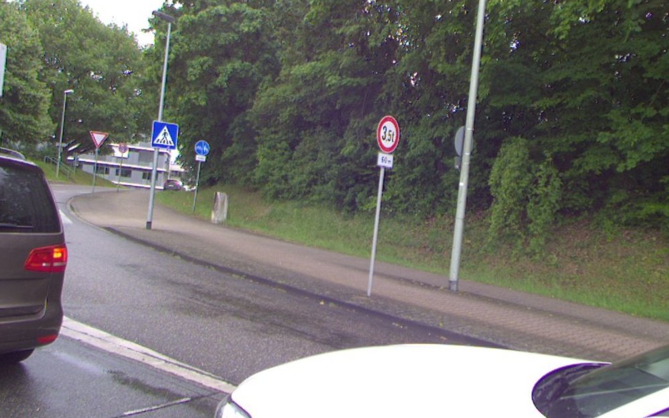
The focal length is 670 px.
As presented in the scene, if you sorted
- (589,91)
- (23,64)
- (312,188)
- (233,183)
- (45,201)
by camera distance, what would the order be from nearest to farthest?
(45,201) → (589,91) → (312,188) → (233,183) → (23,64)

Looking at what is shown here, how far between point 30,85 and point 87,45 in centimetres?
1719

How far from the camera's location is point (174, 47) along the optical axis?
92.6 ft

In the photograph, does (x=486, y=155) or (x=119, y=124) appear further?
(x=119, y=124)

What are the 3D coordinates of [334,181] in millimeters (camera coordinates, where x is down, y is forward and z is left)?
(-923, 23215, 8)

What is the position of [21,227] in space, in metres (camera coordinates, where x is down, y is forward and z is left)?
(0.12, 4.59, 2.13)

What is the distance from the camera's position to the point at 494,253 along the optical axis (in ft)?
58.8

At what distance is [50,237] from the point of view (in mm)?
4828

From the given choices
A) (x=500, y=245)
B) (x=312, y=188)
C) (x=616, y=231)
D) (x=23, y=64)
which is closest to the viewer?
(x=616, y=231)

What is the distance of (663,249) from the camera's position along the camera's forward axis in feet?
52.0

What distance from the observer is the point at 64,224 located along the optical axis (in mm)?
5095

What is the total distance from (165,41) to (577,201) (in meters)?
18.6

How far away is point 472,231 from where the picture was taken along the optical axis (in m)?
19.2

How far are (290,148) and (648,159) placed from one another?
1551 cm

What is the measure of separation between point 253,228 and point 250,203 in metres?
7.54

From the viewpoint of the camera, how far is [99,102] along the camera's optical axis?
73.7 m

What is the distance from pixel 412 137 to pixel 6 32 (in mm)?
45558

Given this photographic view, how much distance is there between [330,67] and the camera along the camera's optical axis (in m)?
21.8

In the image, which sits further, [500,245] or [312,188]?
[312,188]

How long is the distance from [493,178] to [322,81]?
7315 mm

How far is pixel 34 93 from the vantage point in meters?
54.6

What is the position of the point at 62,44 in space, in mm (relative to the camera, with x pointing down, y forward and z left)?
(-16590, 70886, 28535)

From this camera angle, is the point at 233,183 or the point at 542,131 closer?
the point at 542,131
